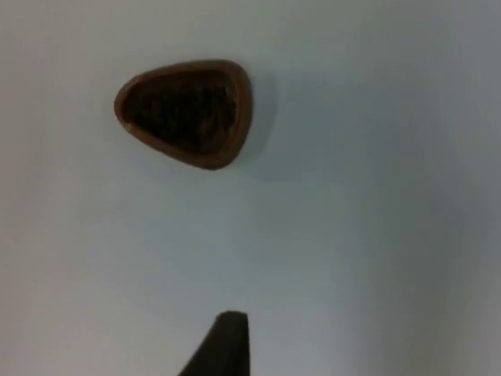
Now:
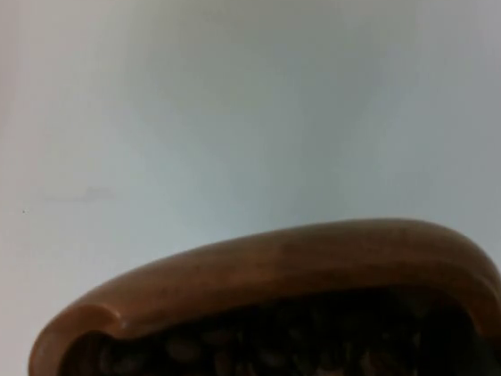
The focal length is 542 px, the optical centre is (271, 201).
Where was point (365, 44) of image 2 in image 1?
[309, 72]
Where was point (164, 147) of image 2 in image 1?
[169, 168]
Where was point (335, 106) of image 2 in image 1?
[294, 119]
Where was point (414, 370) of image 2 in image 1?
moved
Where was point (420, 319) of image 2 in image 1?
moved
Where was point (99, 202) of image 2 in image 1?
[125, 215]
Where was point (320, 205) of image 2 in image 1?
[294, 196]
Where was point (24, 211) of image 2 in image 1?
[73, 228]
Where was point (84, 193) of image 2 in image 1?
[114, 209]
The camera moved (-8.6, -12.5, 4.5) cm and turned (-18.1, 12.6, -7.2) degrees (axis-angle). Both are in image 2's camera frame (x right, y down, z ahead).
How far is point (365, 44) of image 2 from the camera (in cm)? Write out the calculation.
In image 1: (309, 72)
Lens distortion: small
Without the rotation = (309, 72) rotated by (18.1, -12.6, 7.2) degrees = (216, -134)
Parallax in y = -134 - 44 = -178 px
Pixels from centre = -134 - 201 = -335 px
Depth = (focal length * move down - pixels from centre * move ahead) / parallax = (542 * (-12.5) - (-335) * 4.5) / (-178) = (-6775 - (-1507.5)) / (-178) = -5267.5 / (-178) = 29.6 cm
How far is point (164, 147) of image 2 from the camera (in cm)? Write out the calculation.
In image 1: (169, 168)
Lens distortion: small
Without the rotation = (169, 168) rotated by (18.1, -12.6, 7.2) degrees = (41, -46)
Parallax in y = -46 - 147 = -193 px
Pixels from centre = -46 - 201 = -247 px
Depth = (focal length * move down - pixels from centre * move ahead) / parallax = (542 * (-12.5) - (-247) * 4.5) / (-193) = (-6775 - (-1111.5)) / (-193) = -5663.5 / (-193) = 29.3 cm
